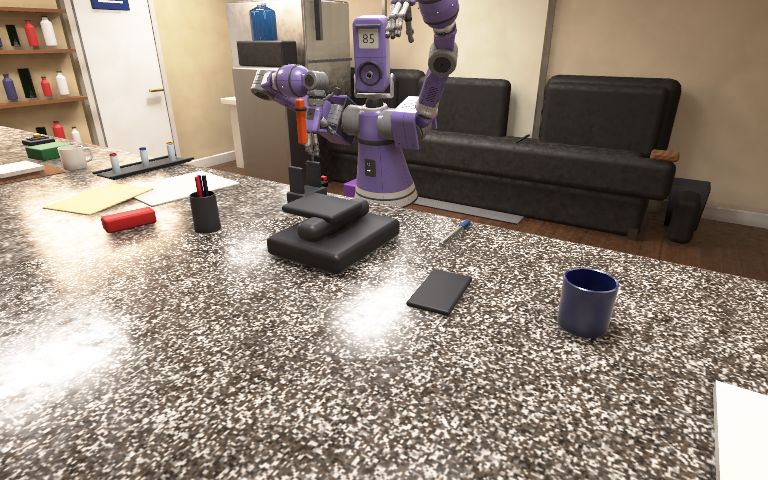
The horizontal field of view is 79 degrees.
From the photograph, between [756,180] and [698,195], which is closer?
[698,195]

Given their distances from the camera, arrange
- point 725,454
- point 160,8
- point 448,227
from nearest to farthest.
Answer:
point 725,454
point 448,227
point 160,8

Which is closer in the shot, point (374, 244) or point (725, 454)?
point (725, 454)

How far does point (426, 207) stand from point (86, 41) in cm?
389.5

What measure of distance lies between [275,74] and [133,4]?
14.988ft

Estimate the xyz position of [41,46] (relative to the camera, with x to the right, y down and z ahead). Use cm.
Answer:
(-328.8, -185.7, 444.4)

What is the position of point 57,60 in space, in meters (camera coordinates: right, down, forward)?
(-3.230, -1.776, 4.579)

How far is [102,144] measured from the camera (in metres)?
5.117

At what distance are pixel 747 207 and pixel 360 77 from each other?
14.376 ft

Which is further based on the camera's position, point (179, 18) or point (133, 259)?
point (179, 18)

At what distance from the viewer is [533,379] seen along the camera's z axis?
71.4 centimetres

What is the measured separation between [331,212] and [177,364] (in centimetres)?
48.5

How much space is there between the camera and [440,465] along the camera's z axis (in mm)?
571

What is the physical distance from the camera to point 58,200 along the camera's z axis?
1.509 meters

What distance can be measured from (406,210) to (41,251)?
3.159 feet

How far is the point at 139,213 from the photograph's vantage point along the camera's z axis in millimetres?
1284

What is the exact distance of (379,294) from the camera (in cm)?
95.1

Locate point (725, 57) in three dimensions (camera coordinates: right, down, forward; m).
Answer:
(3.001, -1.604, 4.068)

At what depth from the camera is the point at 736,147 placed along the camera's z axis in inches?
167.01

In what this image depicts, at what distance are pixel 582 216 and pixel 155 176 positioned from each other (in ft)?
11.882

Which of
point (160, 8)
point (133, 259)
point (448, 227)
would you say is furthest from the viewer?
point (160, 8)

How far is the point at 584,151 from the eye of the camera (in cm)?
400.7

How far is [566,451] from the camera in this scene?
58.9 centimetres
